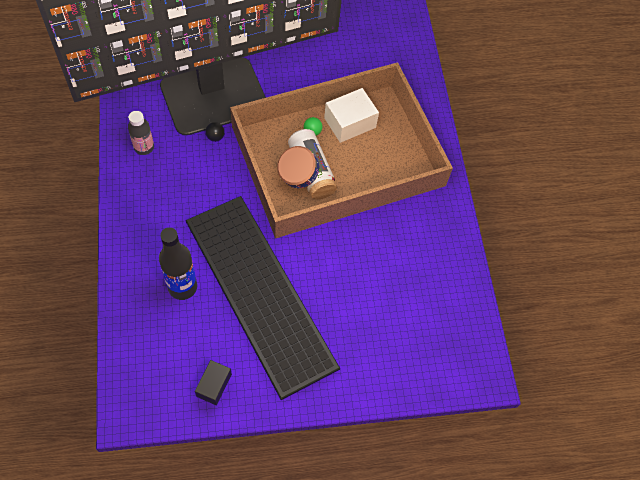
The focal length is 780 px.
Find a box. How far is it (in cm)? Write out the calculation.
Pixel: (213, 382)
Edges: (204, 399), (221, 365)
Size in pixels = √((221 − 204)² + (399 − 365)²) = 38 px
True size ≈ 7.0 cm
Depth = focal length × true size / size in pixels = 780 × 7.0 / 38 = 143.7 cm
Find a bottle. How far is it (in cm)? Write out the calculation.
Pixel: (177, 266)
Edges: (161, 266), (191, 259)
Size in pixels = √((191 − 161)² + (266 − 259)²) = 31 px
True size ≈ 5.7 cm
Depth = focal length × true size / size in pixels = 780 × 5.7 / 31 = 143.4 cm
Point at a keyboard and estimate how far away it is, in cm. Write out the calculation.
Pixel: (262, 298)
Edges: (233, 310), (289, 280)
Size in pixels = √((289 − 233)² + (310 − 280)²) = 64 px
True size ≈ 13.0 cm
Depth = focal length × true size / size in pixels = 780 × 13.0 / 64 = 158.4 cm
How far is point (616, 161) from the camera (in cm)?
251.8
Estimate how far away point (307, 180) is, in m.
1.61
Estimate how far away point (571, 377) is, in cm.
218.1
